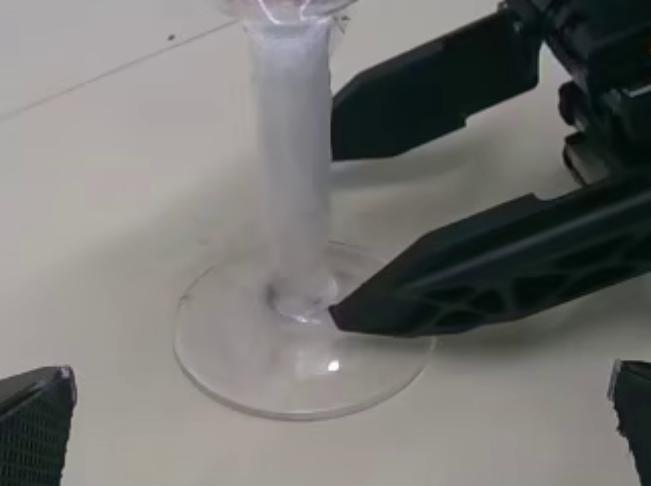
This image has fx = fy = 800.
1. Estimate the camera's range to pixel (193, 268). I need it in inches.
That's 9.0 in.
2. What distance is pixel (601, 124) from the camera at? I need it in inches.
Around 7.2 in.
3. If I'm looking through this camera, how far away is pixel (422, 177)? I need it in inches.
Somewhere near 10.2 in.
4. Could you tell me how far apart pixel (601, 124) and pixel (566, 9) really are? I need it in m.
Just about 0.038 m.
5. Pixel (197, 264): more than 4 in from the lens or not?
Yes
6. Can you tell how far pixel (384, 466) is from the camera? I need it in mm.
About 171 mm from the camera.
